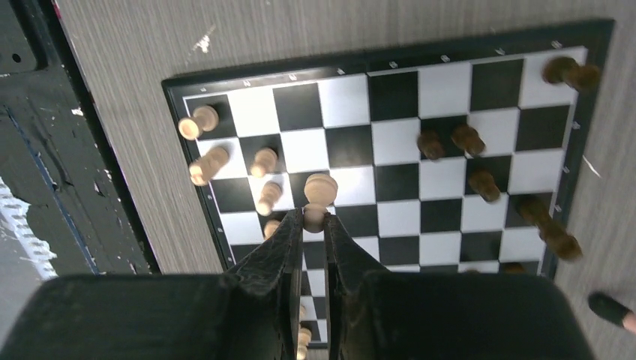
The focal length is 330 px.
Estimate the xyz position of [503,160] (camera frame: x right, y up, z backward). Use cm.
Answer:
(12.8, 1.4, -22.5)

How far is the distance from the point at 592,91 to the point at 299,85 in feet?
0.604

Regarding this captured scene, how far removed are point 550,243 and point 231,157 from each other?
0.224m

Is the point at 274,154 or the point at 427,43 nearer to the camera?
the point at 427,43

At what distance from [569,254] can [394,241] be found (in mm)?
114

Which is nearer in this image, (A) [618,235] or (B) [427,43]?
(B) [427,43]

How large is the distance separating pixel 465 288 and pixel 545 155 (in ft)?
0.770

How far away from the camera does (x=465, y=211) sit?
245 millimetres

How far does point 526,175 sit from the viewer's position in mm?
228

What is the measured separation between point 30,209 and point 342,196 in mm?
294

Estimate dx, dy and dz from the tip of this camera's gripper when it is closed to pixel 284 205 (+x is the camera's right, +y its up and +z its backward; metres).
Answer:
(-0.025, -0.003, -0.108)

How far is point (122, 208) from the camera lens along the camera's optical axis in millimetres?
294

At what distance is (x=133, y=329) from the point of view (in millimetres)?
31

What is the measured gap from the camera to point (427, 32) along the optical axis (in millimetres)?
208

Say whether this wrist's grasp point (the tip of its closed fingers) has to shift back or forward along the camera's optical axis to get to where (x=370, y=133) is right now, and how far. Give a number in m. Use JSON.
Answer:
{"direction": "forward", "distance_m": 0.076}

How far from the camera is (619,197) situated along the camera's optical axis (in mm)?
246

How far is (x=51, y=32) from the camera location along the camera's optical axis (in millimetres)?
231

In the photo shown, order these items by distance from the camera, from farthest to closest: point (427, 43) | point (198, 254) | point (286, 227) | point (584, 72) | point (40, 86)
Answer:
point (198, 254)
point (40, 86)
point (427, 43)
point (584, 72)
point (286, 227)

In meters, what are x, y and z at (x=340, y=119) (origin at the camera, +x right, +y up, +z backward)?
(0.014, 0.042, -0.223)

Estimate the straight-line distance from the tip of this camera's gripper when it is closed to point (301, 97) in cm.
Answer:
10.1

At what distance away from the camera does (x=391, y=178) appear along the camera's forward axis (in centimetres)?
23.9

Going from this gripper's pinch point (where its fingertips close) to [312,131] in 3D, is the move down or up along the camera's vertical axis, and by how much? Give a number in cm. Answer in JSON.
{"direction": "up", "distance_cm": 5.2}

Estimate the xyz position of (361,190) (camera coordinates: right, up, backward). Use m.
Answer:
(0.031, -0.007, -0.245)

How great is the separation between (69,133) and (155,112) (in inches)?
3.21

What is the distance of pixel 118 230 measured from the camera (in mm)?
307

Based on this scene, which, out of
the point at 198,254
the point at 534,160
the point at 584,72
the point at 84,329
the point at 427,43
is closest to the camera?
the point at 84,329

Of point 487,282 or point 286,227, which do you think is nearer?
point 487,282
